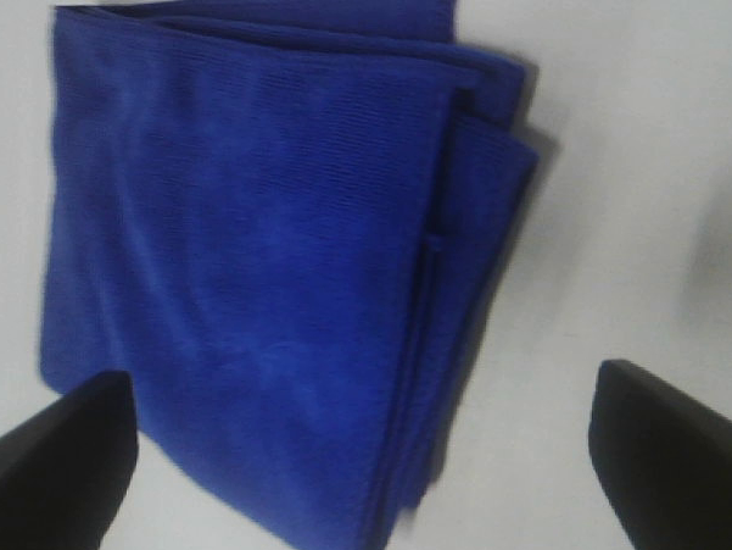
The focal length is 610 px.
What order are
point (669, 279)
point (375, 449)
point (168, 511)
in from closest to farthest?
point (669, 279) → point (375, 449) → point (168, 511)

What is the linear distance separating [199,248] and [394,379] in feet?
0.257

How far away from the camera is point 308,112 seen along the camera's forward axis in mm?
168

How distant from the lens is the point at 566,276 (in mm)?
154

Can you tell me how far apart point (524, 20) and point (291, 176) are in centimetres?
7.4

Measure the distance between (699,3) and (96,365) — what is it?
22.4 centimetres

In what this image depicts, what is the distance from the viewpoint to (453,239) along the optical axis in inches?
6.26

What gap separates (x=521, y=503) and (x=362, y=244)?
8.3 cm

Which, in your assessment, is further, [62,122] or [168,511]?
[168,511]

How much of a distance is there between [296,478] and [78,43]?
16.5 centimetres

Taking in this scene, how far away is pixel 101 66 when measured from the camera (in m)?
0.206

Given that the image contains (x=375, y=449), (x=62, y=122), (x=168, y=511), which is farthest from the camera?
(x=168, y=511)

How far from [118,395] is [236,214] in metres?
0.088

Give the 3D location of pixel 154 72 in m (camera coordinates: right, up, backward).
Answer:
(-0.068, 0.065, -0.193)

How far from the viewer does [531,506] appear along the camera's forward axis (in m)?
0.171

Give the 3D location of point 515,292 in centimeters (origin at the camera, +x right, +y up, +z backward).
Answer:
(3.9, -0.4, -16.1)

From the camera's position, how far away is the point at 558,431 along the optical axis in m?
0.163

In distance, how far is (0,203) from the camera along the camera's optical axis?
26.0 centimetres

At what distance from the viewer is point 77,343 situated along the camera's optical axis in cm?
24.1

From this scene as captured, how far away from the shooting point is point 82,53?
0.210m

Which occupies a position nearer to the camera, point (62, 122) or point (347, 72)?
point (347, 72)

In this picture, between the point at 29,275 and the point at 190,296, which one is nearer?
the point at 190,296

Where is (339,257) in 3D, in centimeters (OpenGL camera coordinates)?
(-0.8, 0.5, -17.3)
